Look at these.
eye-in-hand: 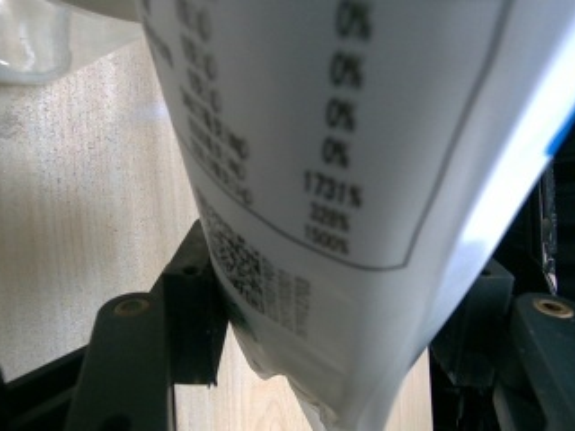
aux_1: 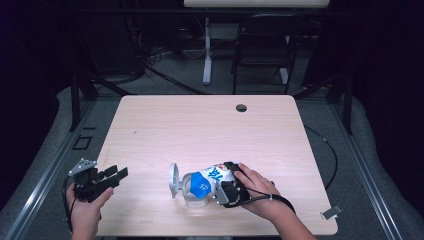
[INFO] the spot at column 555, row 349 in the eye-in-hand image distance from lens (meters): 0.060
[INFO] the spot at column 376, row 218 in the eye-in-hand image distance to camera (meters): 0.045
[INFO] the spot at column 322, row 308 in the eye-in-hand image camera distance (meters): 0.058
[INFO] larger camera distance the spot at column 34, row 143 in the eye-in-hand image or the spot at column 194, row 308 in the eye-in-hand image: spot at column 34, row 143 in the eye-in-hand image
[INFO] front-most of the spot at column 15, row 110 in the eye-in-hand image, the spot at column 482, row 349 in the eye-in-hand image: spot at column 482, row 349 in the eye-in-hand image
